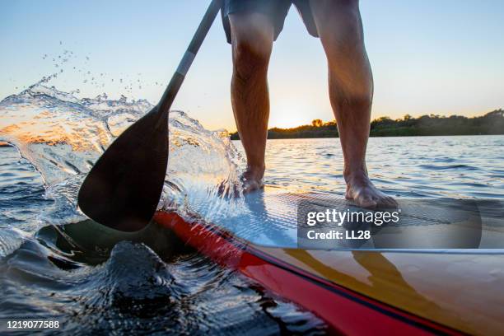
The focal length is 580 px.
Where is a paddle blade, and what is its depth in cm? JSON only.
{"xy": [129, 176], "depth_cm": 173.1}
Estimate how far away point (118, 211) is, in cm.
167.2
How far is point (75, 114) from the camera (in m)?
2.228
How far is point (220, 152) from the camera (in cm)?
216.3
